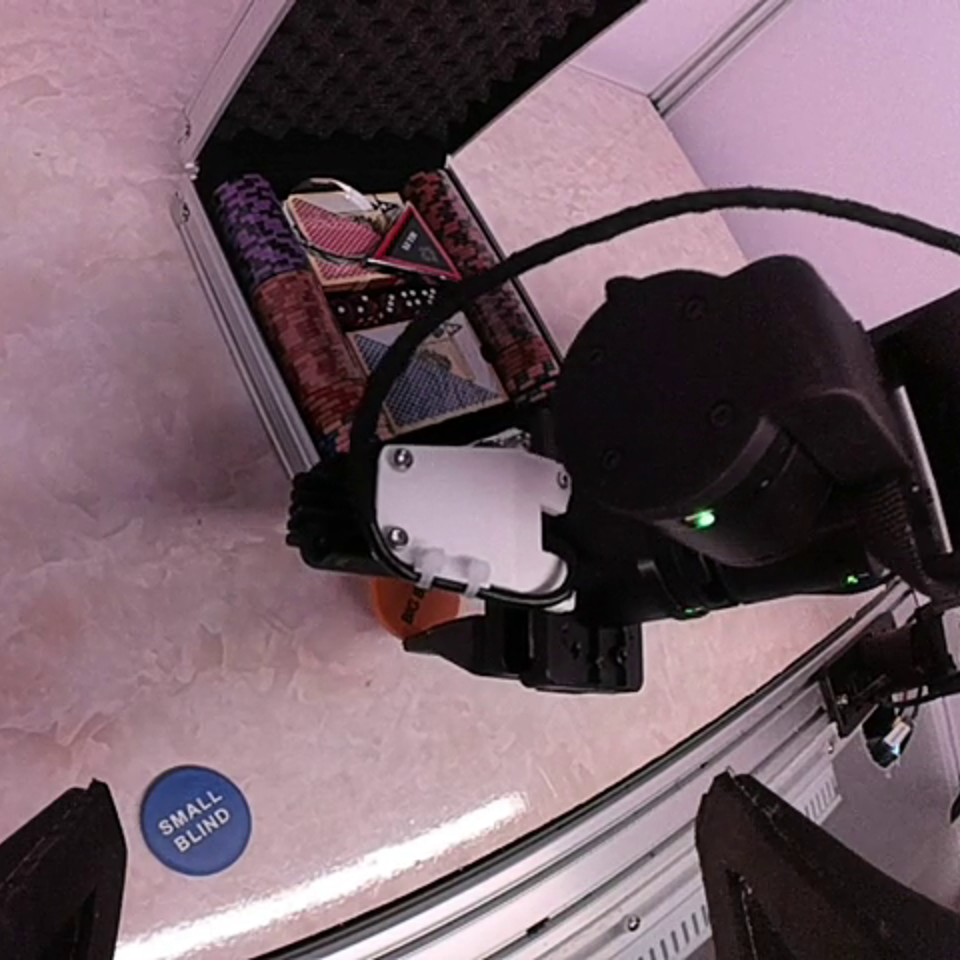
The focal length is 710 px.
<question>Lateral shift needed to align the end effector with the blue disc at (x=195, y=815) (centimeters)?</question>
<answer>left by 9.0 cm</answer>
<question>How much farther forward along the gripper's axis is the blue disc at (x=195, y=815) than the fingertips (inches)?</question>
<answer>4.8 in</answer>
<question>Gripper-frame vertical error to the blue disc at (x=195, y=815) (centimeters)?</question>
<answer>down by 16.4 cm</answer>
